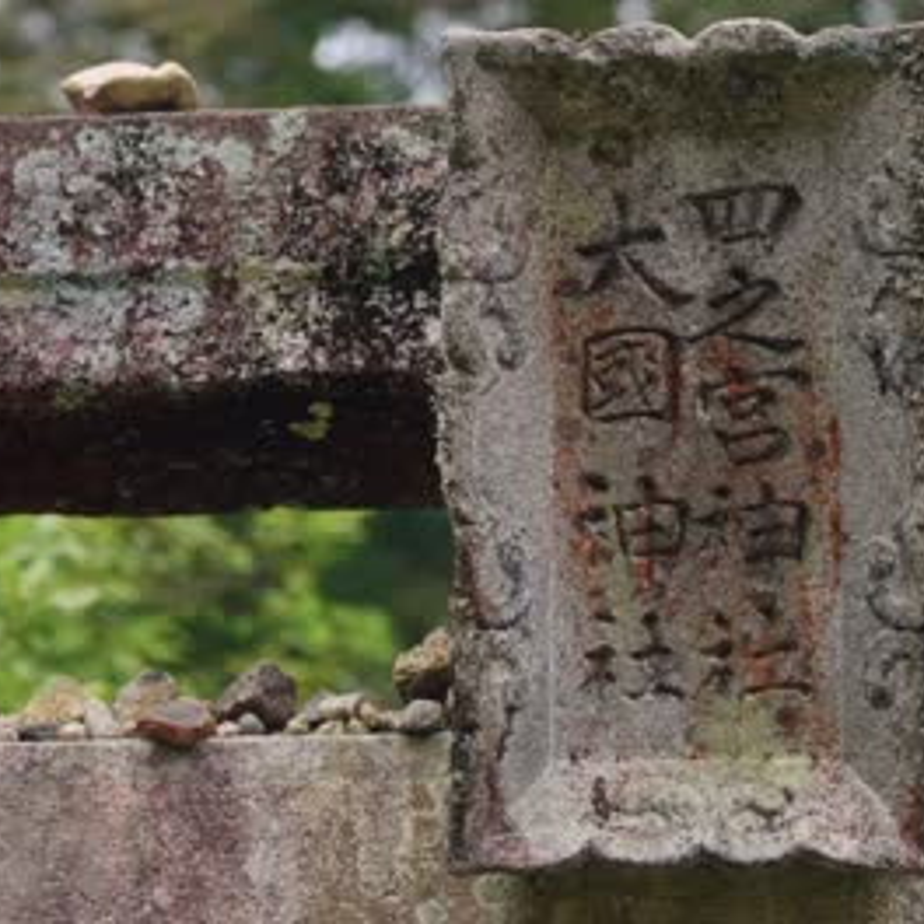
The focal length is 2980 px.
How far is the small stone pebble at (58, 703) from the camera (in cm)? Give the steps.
Edge pixels: (21, 712), (83, 712)
Real span ≈ 6.3 cm
Apparent span = 83 - 21 = 62 px
Distance from the camera = focal length · real span / apparent span = 2980 · 6.3 / 62 = 302.8 cm
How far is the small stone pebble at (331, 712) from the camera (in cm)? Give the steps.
Edge pixels: (297, 717), (366, 697)
Real span ≈ 7.0 cm
Apparent span = √((366 - 297)² + (717 - 697)²) = 72 px
Distance from the camera = focal length · real span / apparent span = 2980 · 7.0 / 72 = 289.7 cm
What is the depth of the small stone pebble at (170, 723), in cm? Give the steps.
Edge pixels: (136, 734), (214, 712)
Real span ≈ 7.9 cm
Apparent span = √((214 - 136)² + (734 - 712)²) = 81 px
Distance from the camera = focal length · real span / apparent span = 2980 · 7.9 / 81 = 290.6 cm
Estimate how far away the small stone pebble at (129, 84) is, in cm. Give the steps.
Edge pixels: (60, 91), (196, 84)
Real span ≈ 13.7 cm
Apparent span = √((196 - 60)² + (91 - 84)²) = 136 px
Distance from the camera = focal length · real span / apparent span = 2980 · 13.7 / 136 = 300.2 cm
